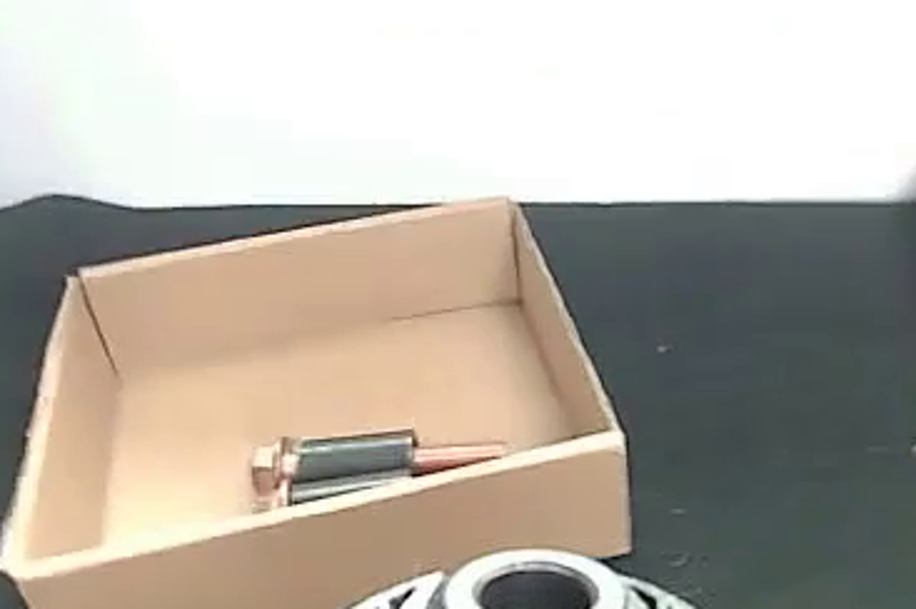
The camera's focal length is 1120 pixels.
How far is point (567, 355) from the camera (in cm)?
35.6
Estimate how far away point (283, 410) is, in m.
0.383
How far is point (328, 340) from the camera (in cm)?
41.2
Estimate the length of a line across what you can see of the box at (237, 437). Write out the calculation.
Physical size ~ 16.1 cm
Endpoints: (17, 490), (585, 356)
Apparent size = sqrt((585 - 17)**2 + (490 - 356)**2) = 584 px
